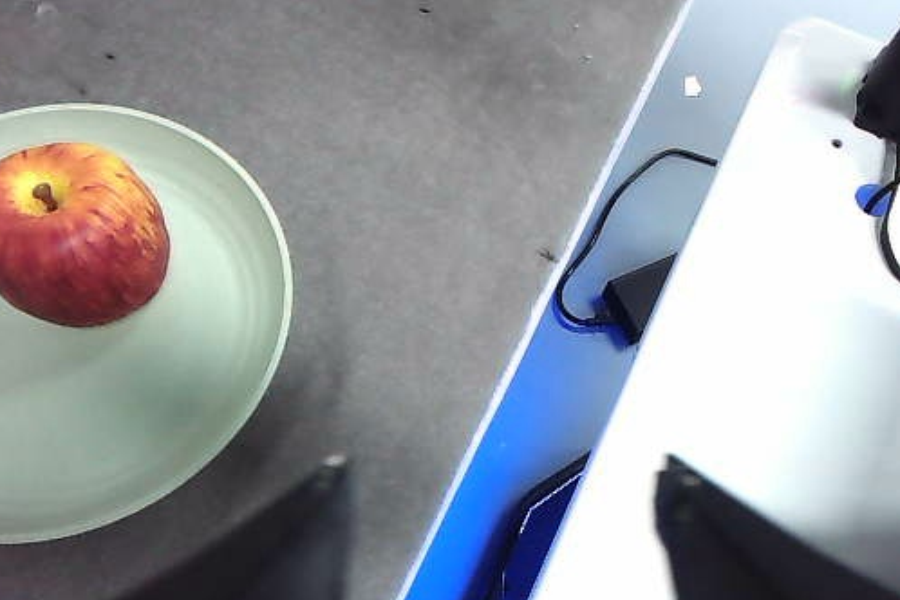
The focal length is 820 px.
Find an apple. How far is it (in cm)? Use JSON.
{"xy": [64, 226], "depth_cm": 29.8}
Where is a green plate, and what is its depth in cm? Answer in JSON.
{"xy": [55, 429], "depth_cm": 35.1}
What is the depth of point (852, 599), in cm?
8.6
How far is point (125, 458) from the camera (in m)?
0.343
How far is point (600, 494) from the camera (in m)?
0.358
